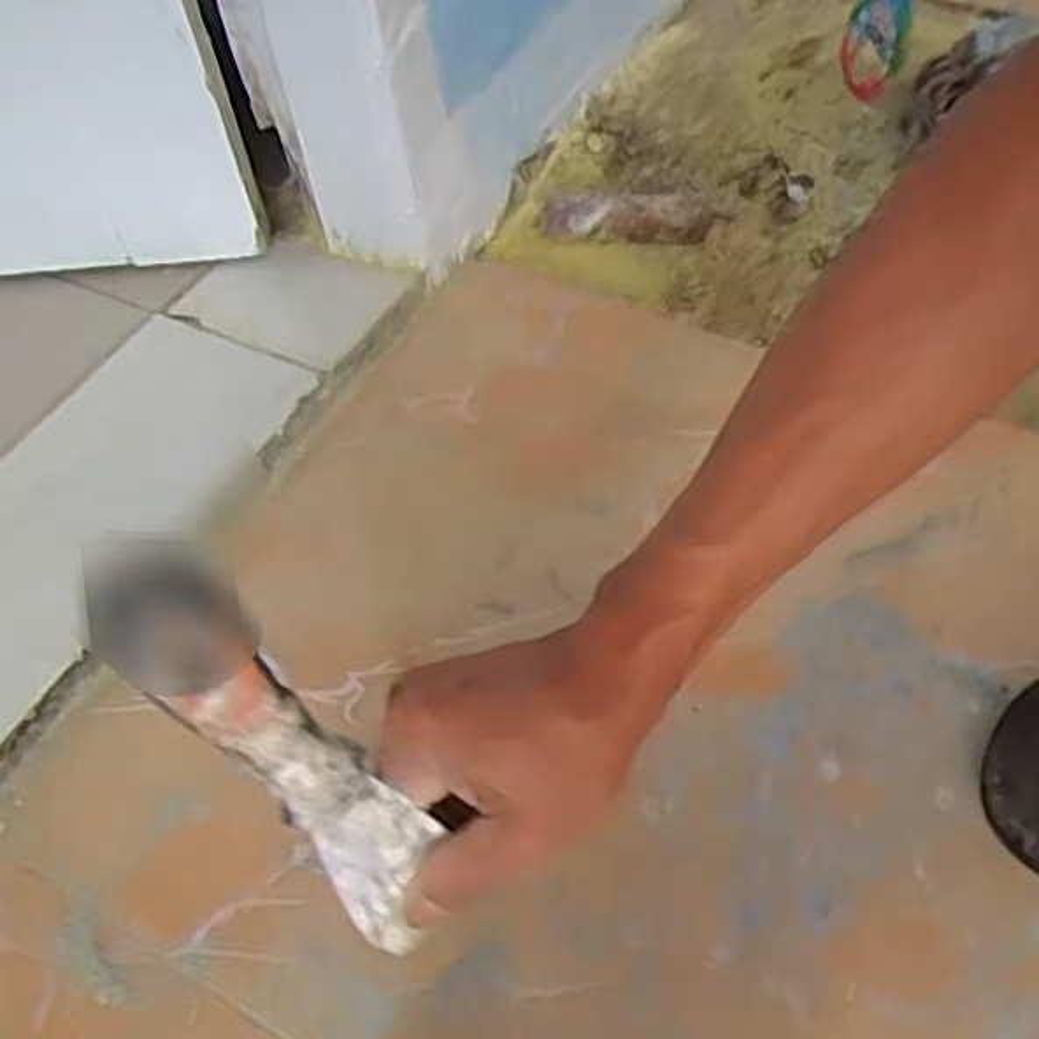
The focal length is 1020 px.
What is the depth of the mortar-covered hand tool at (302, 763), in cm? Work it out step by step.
Edge pixels: (84, 596), (418, 932)
Physical span parallel to the image plane ~ 14.9 cm
Apparent span = sqrt((418 - 84)**2 + (932 - 596)**2) = 474 px
Distance = focal length * physical span / apparent span = 1020 * 14.9 / 474 = 32.1 cm
